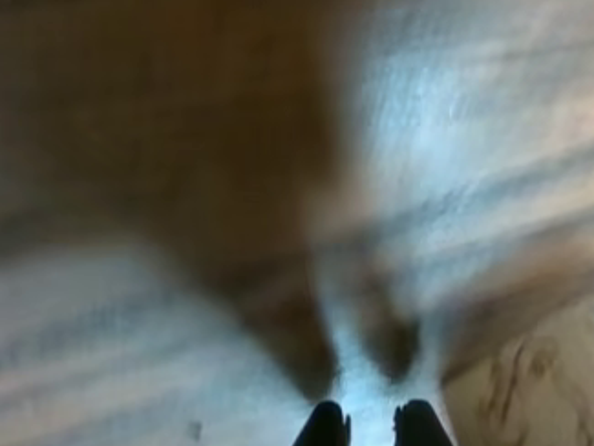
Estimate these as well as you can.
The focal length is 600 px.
Q1. How far from the camera would you say the spot at pixel (214, 399) is?
A1. Approx. 9.5 centimetres

Q2. Tell me the distance from the viewpoint to the spot at pixel (578, 381).
A2. Approx. 8.4 centimetres

Q3. I need the actual distance from the spot at pixel (214, 399) to the spot at pixel (6, 66), not the on-screen one.
A3. Approx. 5.8 centimetres

Q4. Give me the range from the camera to the spot at pixel (185, 265).
A4. Approx. 7.5 centimetres

Q5. Find the distance between the spot at pixel (6, 66) and the camera.
A5. Approx. 5.6 centimetres

Q6. Camera distance of the spot at pixel (148, 275)?
A6. Approx. 7.5 centimetres

